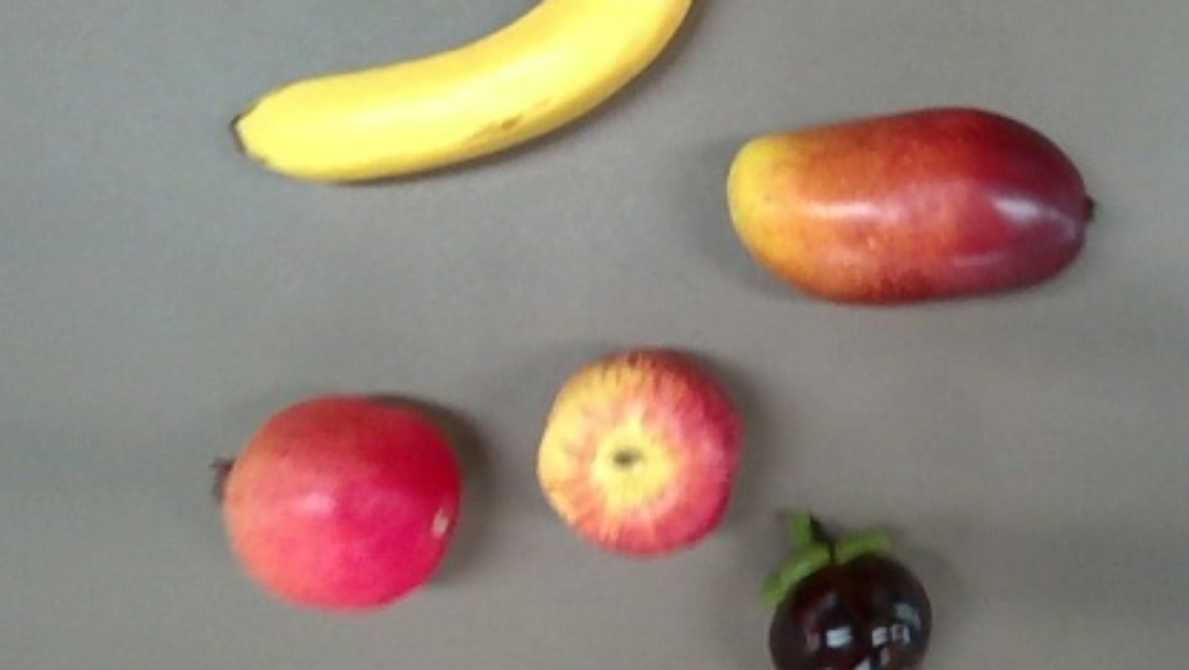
left or right: which way does the pinkish-red round fruit at <343, 491> go to reach the small dark fruit at <851, 614>?
Options: right | left
Answer: right
To get the apple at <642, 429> over to the pinkish-red round fruit at <343, 491>, would it have to go right or left in the image?
Options: left | right
Answer: left
Is the pinkish-red round fruit at <343, 491> thinner than 200 millimeters across?
Options: Yes | No
Answer: Yes
As seen in the frame, should the small dark fruit at <851, 614> be carried up or down to reach the pinkish-red round fruit at <343, 491>?
Options: up | down
Answer: up
Robot gripper fingers open to 26 millimeters: is the apple narrow enough to fit between them?
Options: Yes | No
Answer: No
Tell me whether the small dark fruit at <851, 614> needs to go down or up in the image to reach the banana.
Options: down | up
Answer: up
To drag the banana across to the apple, does it go up or down in the image?
Options: down | up
Answer: down
The banana is fixed in place; which horizontal direction should the small dark fruit at <851, 614> be shifted to reach it?
Options: left | right
Answer: left
